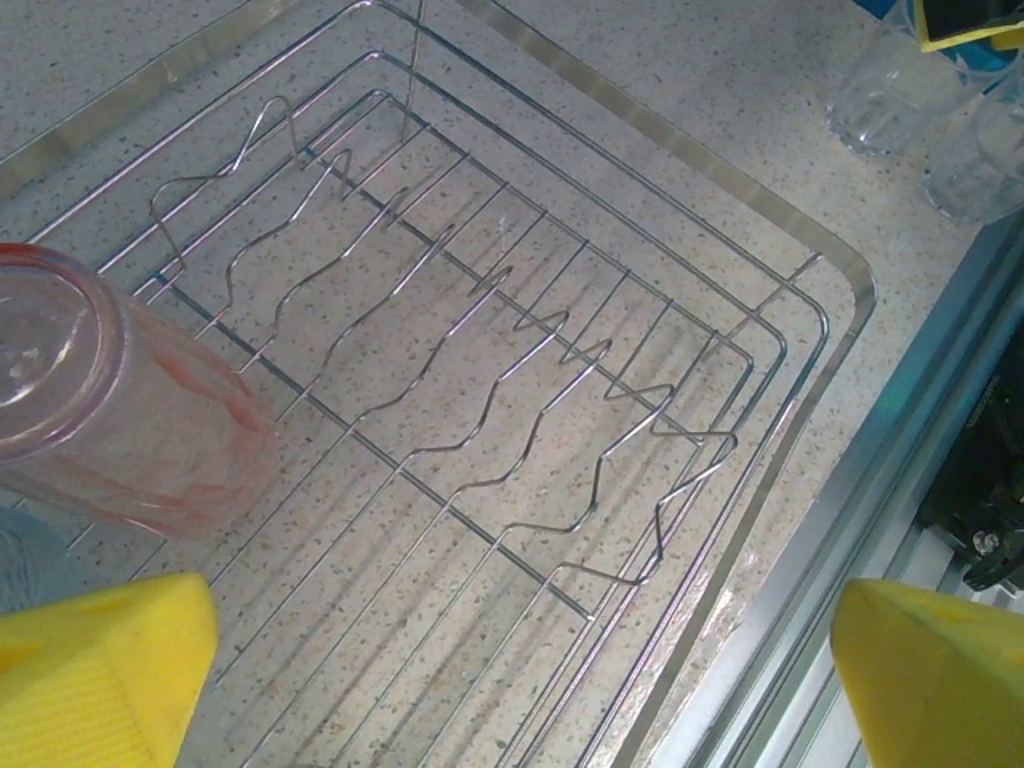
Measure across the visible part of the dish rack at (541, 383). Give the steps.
Physical size: about 41.8 cm
Edges: (61, 215), (702, 641)
Apparent size = sqrt((702 - 61)^2 + (641 - 215)^2) = 770 px
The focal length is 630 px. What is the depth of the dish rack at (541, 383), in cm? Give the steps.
Distance = focal length * physical size / apparent size = 630 * 41.8 / 770 = 34.2 cm
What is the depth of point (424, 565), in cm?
31.5
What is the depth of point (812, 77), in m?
0.476
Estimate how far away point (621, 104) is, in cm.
43.6
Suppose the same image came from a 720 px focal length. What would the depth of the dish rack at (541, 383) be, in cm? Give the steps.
Distance = focal length * physical size / apparent size = 720 * 41.8 / 770 = 39.1 cm
